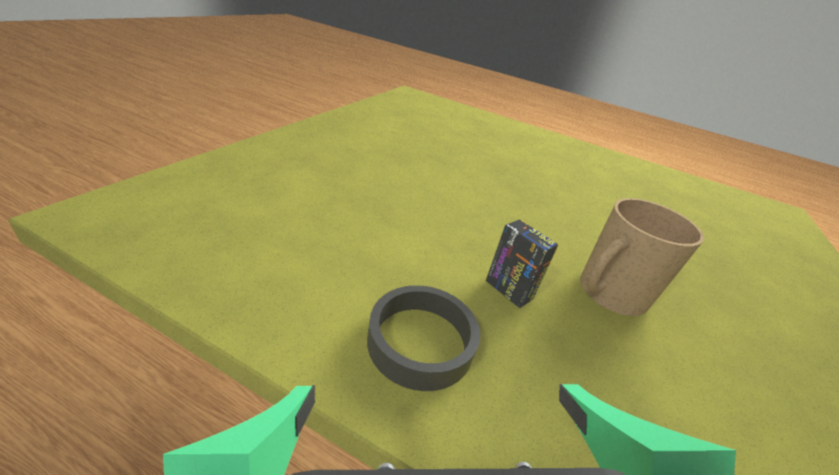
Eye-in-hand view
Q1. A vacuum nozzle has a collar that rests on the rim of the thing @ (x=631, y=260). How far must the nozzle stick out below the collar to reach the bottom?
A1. Around 8.9 cm

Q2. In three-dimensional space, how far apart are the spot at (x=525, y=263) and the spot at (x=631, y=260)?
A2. Around 10.4 cm

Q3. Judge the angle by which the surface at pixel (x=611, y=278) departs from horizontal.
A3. Around 88°

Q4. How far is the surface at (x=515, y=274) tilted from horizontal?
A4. Around 90°

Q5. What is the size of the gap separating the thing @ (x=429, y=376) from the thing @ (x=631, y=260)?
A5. Around 12.8 cm

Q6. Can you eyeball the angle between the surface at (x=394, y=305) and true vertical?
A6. Around 0°

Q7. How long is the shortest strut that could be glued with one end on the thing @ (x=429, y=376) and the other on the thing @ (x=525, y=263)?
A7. Around 6.6 cm

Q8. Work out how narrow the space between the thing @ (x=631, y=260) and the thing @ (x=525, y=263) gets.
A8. Around 4.1 cm

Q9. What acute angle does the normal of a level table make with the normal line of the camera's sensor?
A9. Around 55°

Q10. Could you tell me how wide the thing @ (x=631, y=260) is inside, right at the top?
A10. Around 7.7 cm

